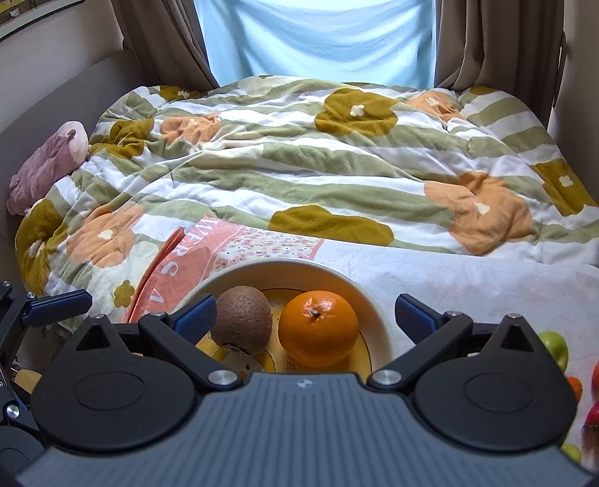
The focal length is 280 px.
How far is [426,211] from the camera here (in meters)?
0.546

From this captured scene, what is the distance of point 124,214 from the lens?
2.305 ft

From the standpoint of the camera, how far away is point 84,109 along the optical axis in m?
0.856

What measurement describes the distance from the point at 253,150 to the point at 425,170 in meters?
0.462

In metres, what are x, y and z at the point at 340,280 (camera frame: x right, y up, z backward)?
(0.033, -0.043, -0.234)

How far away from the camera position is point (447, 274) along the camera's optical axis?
0.264m

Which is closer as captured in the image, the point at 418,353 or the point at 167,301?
the point at 418,353

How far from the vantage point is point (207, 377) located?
5.7cm

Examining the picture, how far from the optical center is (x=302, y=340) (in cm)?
19.0

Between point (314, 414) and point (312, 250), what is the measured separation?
0.274 meters

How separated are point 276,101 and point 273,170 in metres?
0.394

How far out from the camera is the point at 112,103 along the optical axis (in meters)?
0.995

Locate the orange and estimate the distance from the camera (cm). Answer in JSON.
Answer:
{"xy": [317, 328], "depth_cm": 19.0}

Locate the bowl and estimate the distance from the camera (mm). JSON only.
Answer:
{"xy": [364, 311], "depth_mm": 219}

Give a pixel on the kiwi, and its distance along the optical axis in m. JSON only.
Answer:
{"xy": [242, 324], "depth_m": 0.206}

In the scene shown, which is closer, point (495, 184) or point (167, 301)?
point (167, 301)

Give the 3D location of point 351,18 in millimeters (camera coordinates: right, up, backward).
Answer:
(229, 993, -1022)

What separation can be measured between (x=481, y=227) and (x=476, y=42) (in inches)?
30.71

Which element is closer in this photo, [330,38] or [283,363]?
[283,363]

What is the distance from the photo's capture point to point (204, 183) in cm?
74.8
